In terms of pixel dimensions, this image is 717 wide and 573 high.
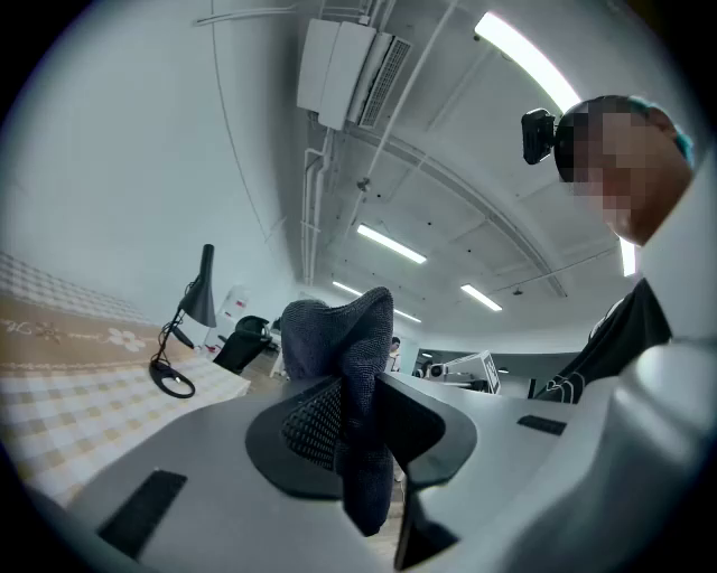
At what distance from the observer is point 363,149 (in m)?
2.003

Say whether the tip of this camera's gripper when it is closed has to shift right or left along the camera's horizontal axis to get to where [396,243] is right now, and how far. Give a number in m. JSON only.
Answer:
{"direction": "right", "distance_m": 0.594}

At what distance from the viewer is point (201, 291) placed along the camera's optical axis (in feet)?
1.473

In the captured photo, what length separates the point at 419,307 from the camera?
6.167 meters

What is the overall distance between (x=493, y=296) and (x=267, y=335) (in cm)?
524.1

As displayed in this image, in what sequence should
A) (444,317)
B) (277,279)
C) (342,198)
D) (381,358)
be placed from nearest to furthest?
(381,358) → (342,198) → (277,279) → (444,317)

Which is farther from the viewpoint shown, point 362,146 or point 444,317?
point 444,317

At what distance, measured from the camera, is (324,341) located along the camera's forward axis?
99 mm

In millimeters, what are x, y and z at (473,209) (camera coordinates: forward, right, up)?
(2183, 1807, 1226)

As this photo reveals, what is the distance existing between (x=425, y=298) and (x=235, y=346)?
5658 millimetres

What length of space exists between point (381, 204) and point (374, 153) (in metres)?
0.964

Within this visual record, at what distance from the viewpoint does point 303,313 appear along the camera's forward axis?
0.333ft

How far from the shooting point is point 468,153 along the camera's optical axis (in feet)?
4.487

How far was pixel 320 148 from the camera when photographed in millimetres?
1962

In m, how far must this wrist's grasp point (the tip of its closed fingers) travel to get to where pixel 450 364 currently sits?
0.183

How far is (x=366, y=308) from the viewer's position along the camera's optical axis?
99mm

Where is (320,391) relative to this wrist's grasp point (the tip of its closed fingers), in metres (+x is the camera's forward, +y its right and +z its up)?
(-0.034, -0.026, 0.002)

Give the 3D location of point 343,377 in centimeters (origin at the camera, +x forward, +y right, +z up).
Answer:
(9.5, -0.8, -5.4)

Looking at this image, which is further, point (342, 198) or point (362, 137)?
point (342, 198)

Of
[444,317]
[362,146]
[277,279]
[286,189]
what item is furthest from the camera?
[444,317]

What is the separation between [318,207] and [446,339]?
18.757ft

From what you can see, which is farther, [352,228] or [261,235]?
[352,228]

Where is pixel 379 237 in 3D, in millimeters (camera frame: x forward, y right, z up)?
(2542, 347, 788)

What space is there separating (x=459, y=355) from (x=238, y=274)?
20.805 feet

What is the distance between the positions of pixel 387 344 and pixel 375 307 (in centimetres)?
2.4

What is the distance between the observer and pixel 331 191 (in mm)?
2455

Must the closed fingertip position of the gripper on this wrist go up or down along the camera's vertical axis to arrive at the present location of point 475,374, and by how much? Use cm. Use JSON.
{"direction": "down", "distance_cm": 6.3}
